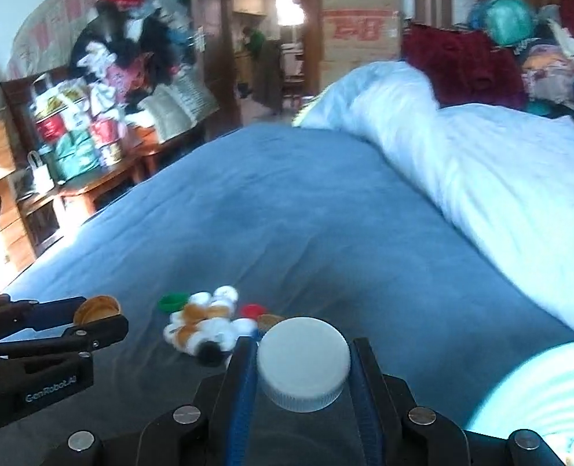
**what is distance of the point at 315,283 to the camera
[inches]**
That's 20.4 inches.

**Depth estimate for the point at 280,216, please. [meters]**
I'd say 0.706 meters.

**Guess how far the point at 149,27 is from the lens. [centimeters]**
167.0 centimeters, roughly.

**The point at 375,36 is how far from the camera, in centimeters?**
Its depth is about 149.9 centimeters.

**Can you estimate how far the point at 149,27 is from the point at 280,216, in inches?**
Straight line: 66.0 inches.

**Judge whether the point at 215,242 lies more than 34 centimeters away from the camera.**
Yes

